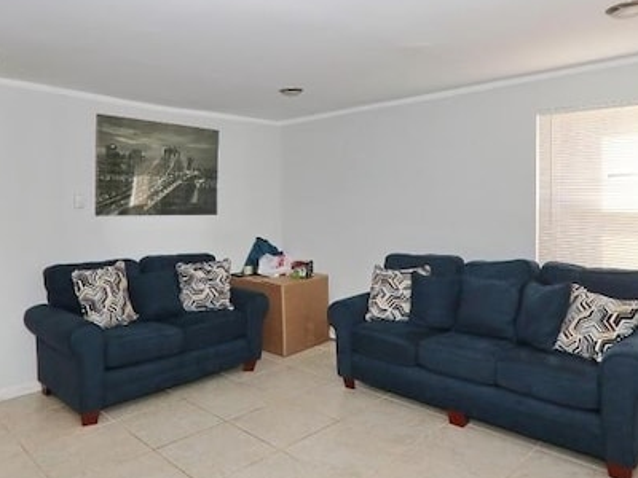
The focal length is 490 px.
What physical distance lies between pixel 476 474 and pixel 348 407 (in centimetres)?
100

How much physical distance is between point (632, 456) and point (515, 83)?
2.49 meters

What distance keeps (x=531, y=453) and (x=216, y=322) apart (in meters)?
2.24

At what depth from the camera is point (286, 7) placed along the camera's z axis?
7.28 feet

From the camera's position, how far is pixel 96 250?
3988mm

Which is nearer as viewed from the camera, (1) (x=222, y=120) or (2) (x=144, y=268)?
(2) (x=144, y=268)

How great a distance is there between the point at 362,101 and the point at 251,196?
1586 mm

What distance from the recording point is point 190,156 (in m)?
4.61

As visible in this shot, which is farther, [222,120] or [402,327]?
[222,120]

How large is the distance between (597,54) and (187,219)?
349 cm

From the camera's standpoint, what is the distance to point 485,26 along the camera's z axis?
8.22 feet

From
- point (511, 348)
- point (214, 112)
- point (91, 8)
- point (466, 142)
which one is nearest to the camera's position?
point (91, 8)

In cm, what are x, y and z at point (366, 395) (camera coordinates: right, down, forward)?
(33, 111, 352)

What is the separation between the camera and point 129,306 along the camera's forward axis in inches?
142

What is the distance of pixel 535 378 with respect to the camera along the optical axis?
271 centimetres

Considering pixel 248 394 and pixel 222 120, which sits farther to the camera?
pixel 222 120

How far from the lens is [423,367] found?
320cm

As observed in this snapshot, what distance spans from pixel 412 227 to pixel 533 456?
2.07 meters

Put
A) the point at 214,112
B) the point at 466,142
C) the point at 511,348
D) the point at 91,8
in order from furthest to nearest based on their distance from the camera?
the point at 214,112 > the point at 466,142 > the point at 511,348 > the point at 91,8

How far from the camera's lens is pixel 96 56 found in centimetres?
287

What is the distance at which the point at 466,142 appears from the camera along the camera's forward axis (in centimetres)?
391

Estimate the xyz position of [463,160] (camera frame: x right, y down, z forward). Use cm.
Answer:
(114, -63, 394)

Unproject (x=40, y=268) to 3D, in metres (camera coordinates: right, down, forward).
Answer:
(-2.10, 0.22, 3.63)
